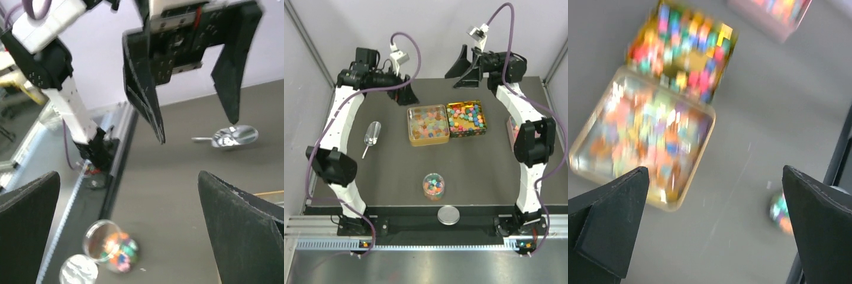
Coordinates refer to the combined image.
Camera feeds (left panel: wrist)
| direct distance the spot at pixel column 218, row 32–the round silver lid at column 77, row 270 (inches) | 22.3 |
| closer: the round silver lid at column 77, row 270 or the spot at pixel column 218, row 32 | spot at pixel column 218, row 32 |
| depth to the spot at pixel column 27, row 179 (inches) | 35.3 |
